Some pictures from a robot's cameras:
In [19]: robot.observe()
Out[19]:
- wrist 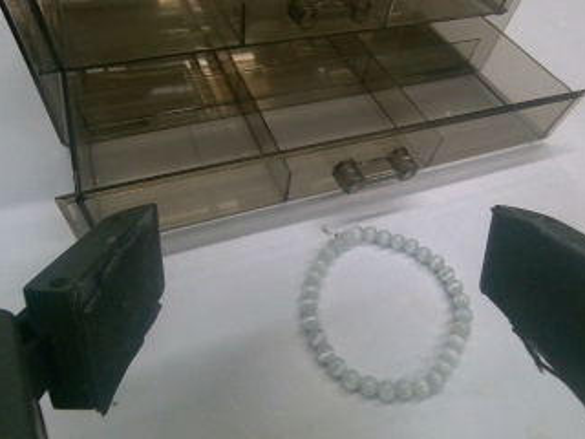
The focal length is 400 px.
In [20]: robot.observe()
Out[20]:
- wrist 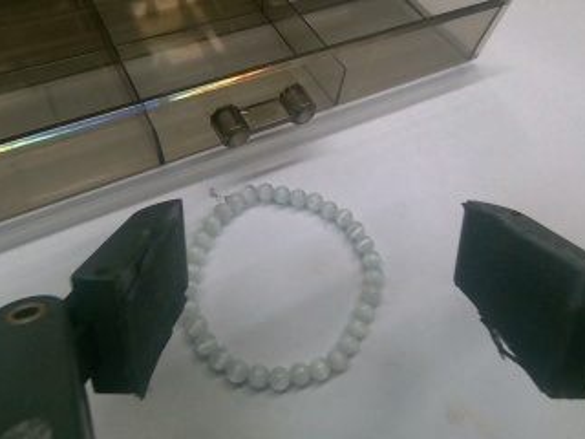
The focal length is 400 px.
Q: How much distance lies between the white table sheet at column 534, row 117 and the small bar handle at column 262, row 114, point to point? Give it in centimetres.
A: 12 cm
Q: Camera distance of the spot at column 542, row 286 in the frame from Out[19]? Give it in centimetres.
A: 8 cm
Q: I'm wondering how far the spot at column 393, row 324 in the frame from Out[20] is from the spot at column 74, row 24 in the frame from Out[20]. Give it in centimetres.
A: 18 cm
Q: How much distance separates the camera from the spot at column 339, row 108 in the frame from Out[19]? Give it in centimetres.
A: 21 cm
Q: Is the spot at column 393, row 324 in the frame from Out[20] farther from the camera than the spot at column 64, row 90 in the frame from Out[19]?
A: no
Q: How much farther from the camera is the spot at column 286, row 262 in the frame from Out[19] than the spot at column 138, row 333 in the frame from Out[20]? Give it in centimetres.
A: 8 cm
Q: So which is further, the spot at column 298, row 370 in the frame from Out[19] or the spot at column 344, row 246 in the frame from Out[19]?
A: the spot at column 344, row 246 in the frame from Out[19]
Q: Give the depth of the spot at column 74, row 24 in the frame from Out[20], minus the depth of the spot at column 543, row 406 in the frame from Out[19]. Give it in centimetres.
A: 4 cm
